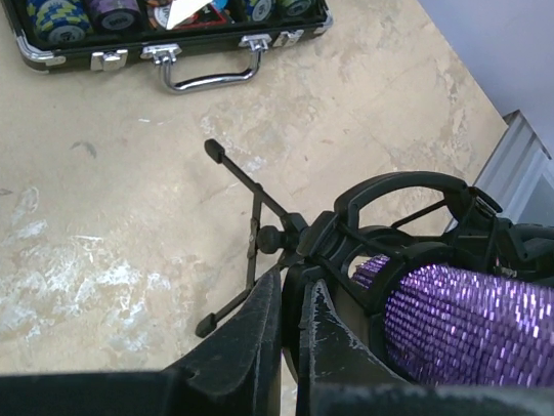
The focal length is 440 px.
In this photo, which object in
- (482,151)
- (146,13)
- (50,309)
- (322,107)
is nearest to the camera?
(50,309)

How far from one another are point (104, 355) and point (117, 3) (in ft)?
0.931

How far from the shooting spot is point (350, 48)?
535 mm

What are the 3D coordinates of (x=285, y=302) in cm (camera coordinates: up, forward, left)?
(-2.7, 12.6, -0.3)

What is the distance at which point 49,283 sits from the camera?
0.354 m

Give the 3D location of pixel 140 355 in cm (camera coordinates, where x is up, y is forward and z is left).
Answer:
(-12.1, 37.2, 11.1)

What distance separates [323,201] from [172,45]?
211 millimetres

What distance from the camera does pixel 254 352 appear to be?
3.29 inches

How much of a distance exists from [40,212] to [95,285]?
71 mm

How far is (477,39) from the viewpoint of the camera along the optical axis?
620mm

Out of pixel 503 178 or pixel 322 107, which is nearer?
pixel 322 107

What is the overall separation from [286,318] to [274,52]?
0.417 metres

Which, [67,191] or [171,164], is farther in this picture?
[171,164]

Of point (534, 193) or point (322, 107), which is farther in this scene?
point (534, 193)

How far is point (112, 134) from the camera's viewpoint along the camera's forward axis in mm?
396

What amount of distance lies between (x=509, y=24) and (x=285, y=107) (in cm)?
35.7

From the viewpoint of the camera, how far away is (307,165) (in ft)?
1.561

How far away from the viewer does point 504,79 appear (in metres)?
0.634

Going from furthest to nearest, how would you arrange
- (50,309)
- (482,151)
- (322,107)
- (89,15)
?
(482,151) → (322,107) → (89,15) → (50,309)

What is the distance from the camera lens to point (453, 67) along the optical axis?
61.7cm

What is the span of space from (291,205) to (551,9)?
426 mm

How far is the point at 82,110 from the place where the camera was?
389mm

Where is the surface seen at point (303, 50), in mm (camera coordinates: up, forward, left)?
(180, 504, -31)
